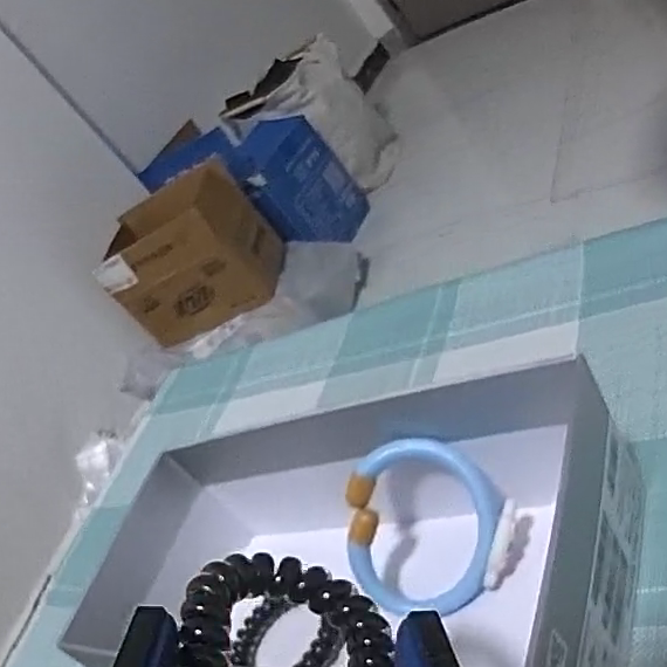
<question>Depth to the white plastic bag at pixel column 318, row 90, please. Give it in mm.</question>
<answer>That's 1450 millimetres.</answer>
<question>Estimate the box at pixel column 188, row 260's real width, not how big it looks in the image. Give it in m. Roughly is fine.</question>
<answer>0.29 metres or so.</answer>
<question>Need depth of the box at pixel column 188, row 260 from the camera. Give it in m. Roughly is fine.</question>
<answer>It's roughly 1.18 metres from the lens.</answer>
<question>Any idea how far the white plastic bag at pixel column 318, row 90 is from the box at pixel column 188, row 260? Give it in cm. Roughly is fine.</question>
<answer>About 59 centimetres apart.</answer>
